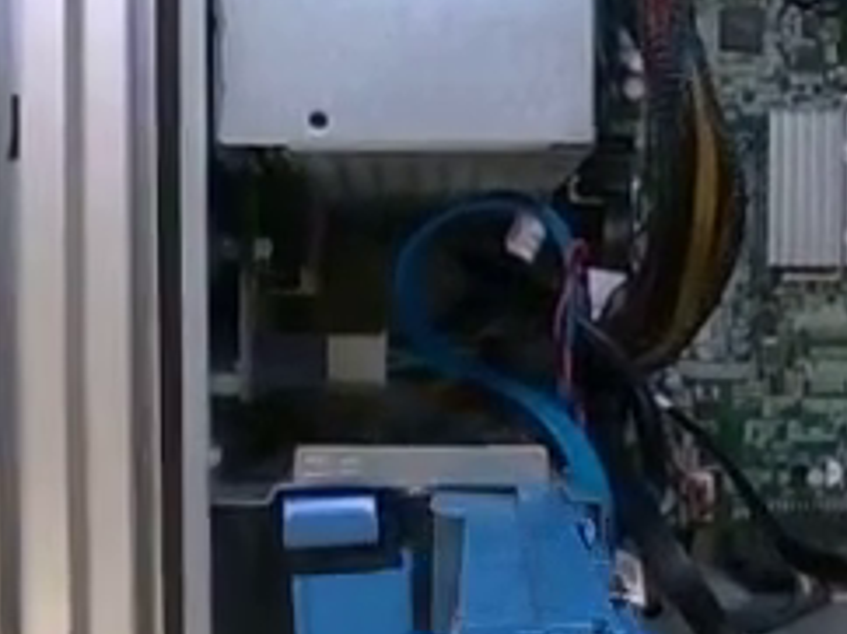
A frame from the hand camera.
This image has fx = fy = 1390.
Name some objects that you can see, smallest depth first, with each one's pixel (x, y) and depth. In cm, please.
1. blue cable: [586, 478], 28.5 cm
2. black cable: [617, 383], 30.1 cm

